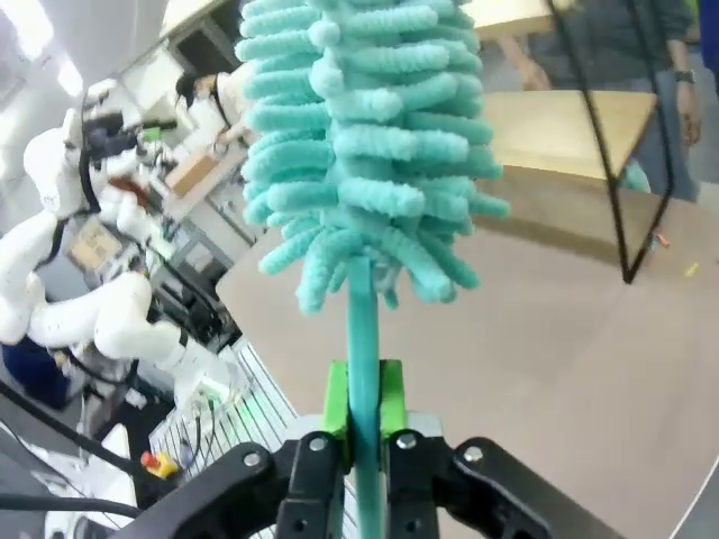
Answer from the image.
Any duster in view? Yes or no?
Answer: Yes.
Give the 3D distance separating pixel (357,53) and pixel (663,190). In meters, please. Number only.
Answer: 0.630
